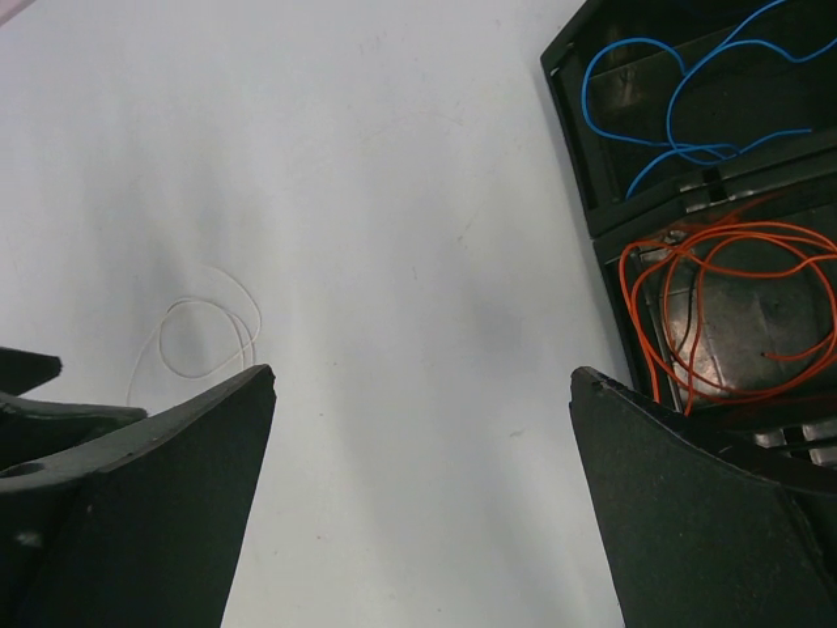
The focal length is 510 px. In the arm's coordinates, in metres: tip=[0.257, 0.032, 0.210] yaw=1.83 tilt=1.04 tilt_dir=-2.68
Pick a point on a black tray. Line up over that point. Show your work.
Black tray: pixel (582, 157)
Spot straight below the gripper: (522, 376)
Gap right in the picture: about 0.044 m
Gap up in the picture: about 0.126 m
Picture right, in the arm's axes = (cos(yaw), sin(yaw)) = (cos(1.83), sin(1.83)) = (-0.256, 0.967)
Picture up, in the arm's axes = (-sin(yaw), cos(yaw)) = (-0.967, -0.256)
Move = gap right * picture right + gap up * picture up = 0.044 * (-0.256, 0.967) + 0.126 * (-0.967, -0.256) = (-0.133, 0.010) m
Target = tip + move = (0.257, 0.032) + (-0.133, 0.010) = (0.124, 0.042) m
Distance to move = sqrt((-0.133)^2 + 0.010^2) = 0.133 m
Lined up before the move (within 0.02 m)? 0.133 >= 0.02, so no
